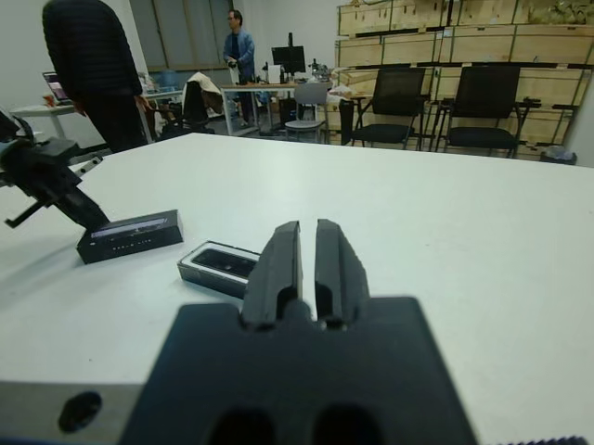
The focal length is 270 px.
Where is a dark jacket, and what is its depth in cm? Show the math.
Position in the image: (85, 36)
Edges: (52, 60), (126, 38)
Apparent size = sqrt((126 - 52)^2 + (60 - 38)^2) = 77 px
Real size: about 39.8 cm
Depth = focal length * real size / apparent size = 270 * 39.8 / 77 = 139.6 cm
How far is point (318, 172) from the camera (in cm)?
57.3
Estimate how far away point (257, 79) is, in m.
3.96
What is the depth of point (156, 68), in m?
4.14
